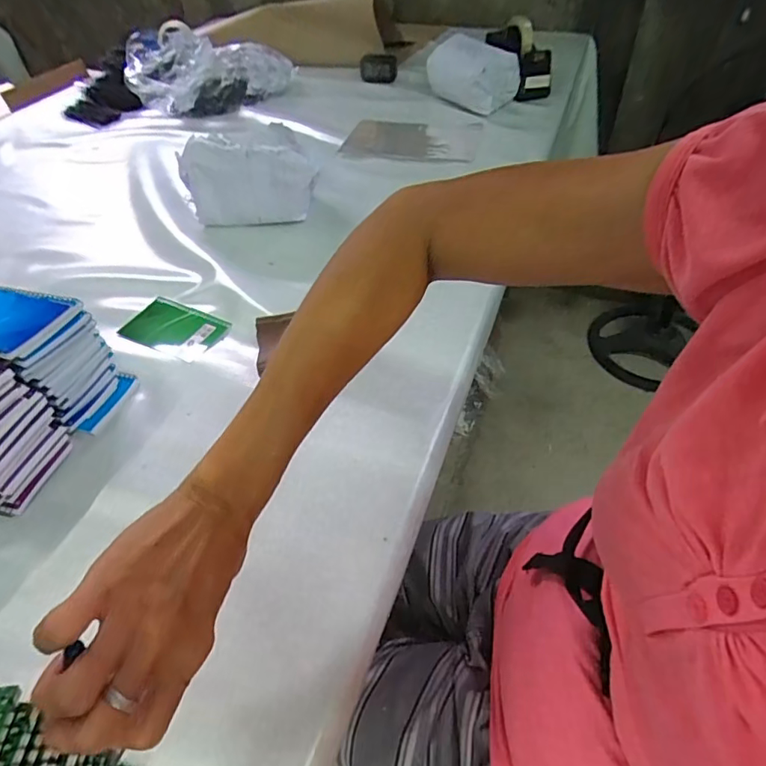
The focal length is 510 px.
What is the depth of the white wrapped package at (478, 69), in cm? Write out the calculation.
Edge pixels: (427, 57), (517, 92)
Actual size ≈ 20.4 cm
Apparent size = √((517 − 427)² + (92 − 57)²) = 97 px
Distance = focal length × actual size ÷ apparent size = 510 × 20.4 ÷ 97 = 107.3 cm
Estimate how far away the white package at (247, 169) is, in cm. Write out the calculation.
Edge pixels: (178, 172), (318, 172)
Actual size ≈ 21.3 cm
Apparent size = 318 − 178 = 140 px
Distance = focal length × actual size ÷ apparent size = 510 × 21.3 ÷ 140 = 77.6 cm
